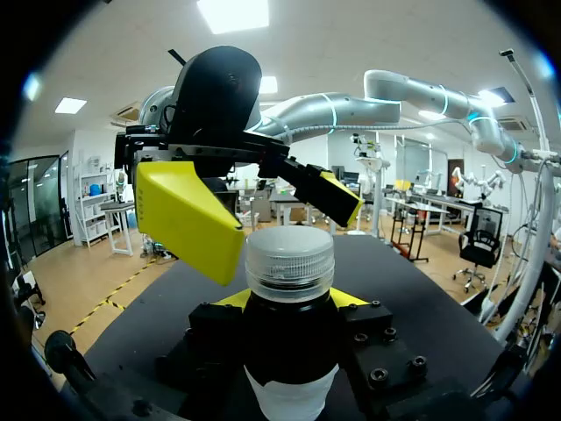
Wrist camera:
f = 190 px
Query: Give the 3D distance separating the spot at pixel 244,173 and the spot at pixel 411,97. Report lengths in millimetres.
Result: That's roughly 4060 mm.
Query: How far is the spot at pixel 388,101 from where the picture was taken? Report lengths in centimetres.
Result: Depth: 37.3 cm.
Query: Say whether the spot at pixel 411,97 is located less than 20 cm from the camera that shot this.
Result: No.
